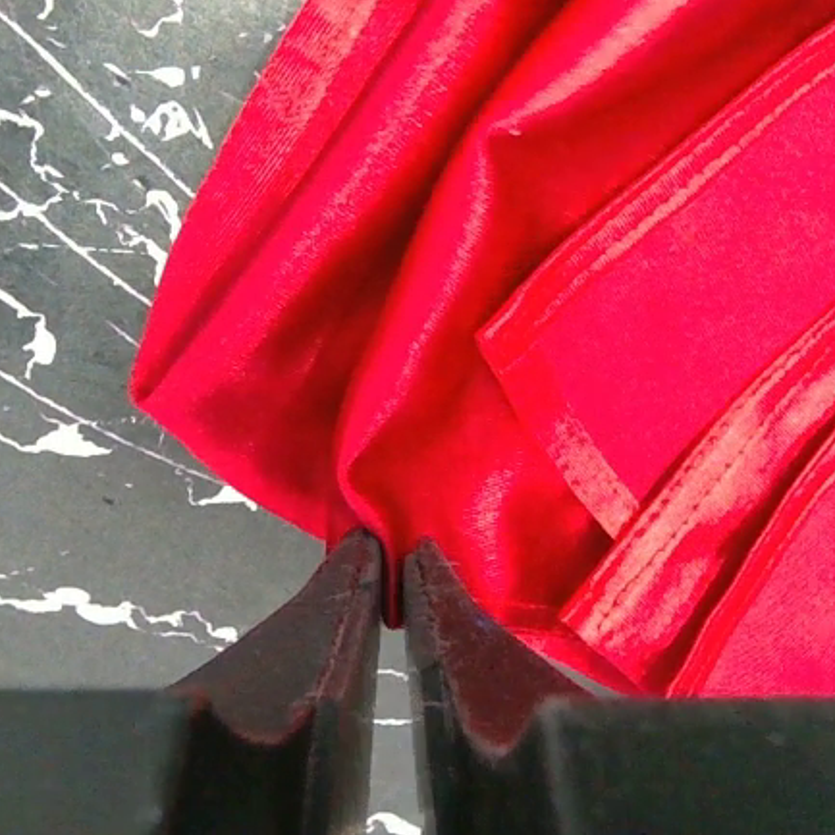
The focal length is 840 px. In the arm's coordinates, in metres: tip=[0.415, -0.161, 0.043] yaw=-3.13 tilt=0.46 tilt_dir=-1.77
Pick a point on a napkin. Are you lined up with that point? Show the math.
Napkin: pixel (756, 324)
Where the gripper would land: (388, 546)
Gap right in the image ≈ 0.070 m
Gap up in the image ≈ 0.035 m
Image right, in the arm's axes = (cos(yaw), sin(yaw)) = (cos(-3.13), sin(-3.13)) = (-1.000, -0.012)
Image up, in the arm's axes = (-sin(yaw), cos(yaw)) = (0.012, -1.000)
Move = gap right × image right + gap up × image up = 0.070 × (-1.000, -0.012) + 0.035 × (0.012, -1.000) = (-0.070, -0.036) m
New position = tip + move = (0.415, -0.161) + (-0.070, -0.036) = (0.345, -0.197) m
Distance to move = √((-0.070)² + (-0.036)²) = 0.079 m
Lined up (within 0.02 m)? 0.079 ≥ 0.02, so no
